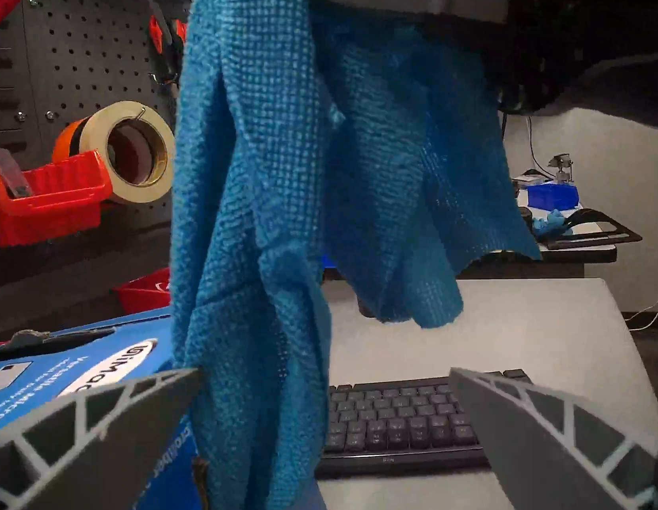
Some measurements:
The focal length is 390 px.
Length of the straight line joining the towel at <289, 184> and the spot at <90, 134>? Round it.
15 inches

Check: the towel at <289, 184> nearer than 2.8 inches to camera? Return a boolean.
False

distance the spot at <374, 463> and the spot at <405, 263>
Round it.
10 inches

